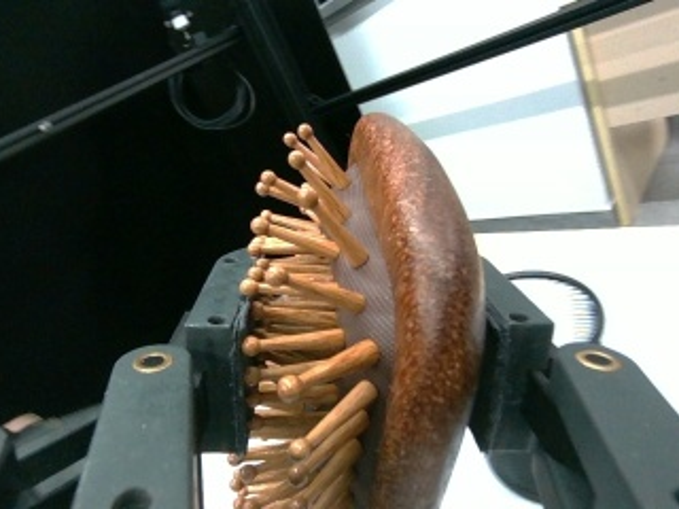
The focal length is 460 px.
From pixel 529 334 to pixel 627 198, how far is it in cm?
157.8

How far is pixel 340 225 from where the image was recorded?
94mm

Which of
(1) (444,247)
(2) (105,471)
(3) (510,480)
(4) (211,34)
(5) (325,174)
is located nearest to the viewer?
(2) (105,471)

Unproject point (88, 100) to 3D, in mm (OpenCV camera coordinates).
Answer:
(-638, -391, 1121)

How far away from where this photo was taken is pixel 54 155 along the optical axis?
1.116m

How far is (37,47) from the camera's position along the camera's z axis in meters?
1.092

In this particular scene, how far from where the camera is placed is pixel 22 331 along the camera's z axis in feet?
3.563

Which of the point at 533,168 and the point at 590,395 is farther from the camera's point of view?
the point at 533,168

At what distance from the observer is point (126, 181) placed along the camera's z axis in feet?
4.123

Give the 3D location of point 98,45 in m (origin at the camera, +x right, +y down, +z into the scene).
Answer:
(-0.650, -0.565, 1.193)

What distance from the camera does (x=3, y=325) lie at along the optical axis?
1.057m

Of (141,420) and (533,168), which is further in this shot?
(533,168)

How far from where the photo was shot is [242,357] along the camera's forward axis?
0.274 ft

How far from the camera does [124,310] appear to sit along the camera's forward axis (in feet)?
4.135

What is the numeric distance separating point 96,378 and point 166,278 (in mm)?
333

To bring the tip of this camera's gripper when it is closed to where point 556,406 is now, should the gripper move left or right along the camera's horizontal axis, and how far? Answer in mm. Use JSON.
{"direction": "right", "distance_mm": 34}

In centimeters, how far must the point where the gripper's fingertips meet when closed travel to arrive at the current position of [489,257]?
42.9

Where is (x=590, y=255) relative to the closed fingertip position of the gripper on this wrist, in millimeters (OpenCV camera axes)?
(229, -7, 325)

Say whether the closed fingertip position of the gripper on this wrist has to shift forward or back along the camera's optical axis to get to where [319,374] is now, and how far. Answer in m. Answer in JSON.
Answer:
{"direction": "back", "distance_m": 0.033}

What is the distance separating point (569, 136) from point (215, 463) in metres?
1.328

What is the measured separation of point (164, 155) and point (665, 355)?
4.312ft

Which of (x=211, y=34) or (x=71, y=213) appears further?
(x=211, y=34)

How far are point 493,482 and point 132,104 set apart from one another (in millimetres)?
1322

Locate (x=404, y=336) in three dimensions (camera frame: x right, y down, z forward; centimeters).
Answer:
(1.0, 1.3, 7.2)

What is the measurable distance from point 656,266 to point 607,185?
1.150m

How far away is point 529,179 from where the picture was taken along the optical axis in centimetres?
149.4

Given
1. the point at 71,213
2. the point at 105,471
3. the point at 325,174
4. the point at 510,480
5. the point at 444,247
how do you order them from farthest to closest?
1. the point at 71,213
2. the point at 510,480
3. the point at 325,174
4. the point at 444,247
5. the point at 105,471
